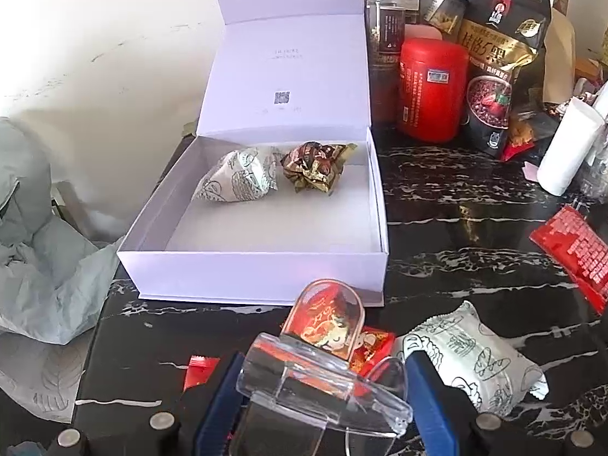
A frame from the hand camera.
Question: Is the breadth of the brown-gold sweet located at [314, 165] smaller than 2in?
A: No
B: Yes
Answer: A

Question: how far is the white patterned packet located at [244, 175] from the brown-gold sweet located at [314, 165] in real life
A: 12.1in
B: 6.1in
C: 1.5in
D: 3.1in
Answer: D

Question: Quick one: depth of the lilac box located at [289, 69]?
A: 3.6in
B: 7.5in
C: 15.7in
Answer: C

